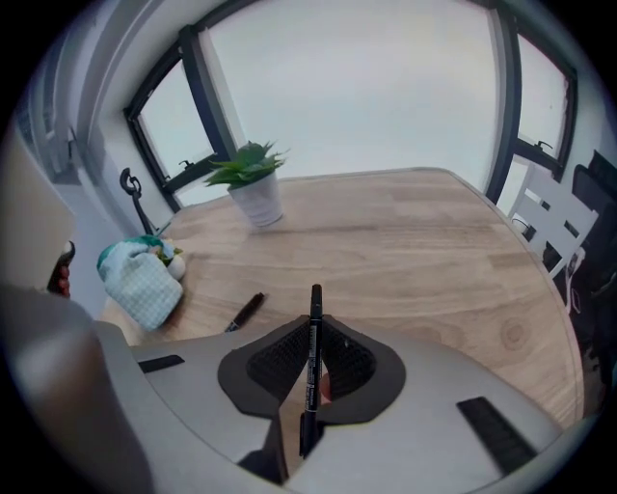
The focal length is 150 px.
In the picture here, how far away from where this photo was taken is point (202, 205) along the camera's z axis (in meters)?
0.592

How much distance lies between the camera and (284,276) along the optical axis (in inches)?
7.86

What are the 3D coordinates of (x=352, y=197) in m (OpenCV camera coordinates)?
(0.083, -0.110, 0.316)

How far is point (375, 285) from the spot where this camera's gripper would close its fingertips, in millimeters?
95

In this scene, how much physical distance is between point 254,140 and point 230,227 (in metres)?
0.688

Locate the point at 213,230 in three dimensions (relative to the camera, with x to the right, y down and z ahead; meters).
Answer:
(-0.287, -0.044, 0.360)

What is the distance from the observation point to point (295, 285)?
186 millimetres

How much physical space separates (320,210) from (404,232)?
16.7cm

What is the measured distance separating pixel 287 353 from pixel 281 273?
13.4 centimetres

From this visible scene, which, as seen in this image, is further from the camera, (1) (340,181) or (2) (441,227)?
(1) (340,181)

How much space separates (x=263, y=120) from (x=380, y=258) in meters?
0.897

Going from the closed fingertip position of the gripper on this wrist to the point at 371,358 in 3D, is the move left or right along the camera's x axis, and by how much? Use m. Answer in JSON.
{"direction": "right", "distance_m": 0.033}

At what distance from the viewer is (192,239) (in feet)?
1.171

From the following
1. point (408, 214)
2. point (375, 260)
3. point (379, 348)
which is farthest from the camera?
point (408, 214)

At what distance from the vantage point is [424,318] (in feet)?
0.394

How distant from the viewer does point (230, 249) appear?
274mm

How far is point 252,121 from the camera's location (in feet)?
2.048

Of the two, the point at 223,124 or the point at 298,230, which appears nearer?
the point at 298,230

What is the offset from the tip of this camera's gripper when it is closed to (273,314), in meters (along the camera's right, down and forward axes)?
(-0.044, 0.029, 0.056)

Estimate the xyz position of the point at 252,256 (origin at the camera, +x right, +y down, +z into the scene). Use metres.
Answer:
(-0.113, 0.018, 0.245)

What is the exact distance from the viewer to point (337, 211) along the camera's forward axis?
28.6cm

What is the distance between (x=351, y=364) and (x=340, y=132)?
855mm

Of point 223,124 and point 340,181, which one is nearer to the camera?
point 340,181

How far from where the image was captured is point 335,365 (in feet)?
0.271

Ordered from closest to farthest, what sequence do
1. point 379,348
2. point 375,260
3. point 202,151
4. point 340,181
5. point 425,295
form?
point 379,348
point 425,295
point 375,260
point 340,181
point 202,151

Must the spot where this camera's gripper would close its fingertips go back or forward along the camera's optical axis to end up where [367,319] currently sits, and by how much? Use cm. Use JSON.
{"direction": "forward", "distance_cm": 3.0}

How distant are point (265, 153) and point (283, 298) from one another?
0.255 m
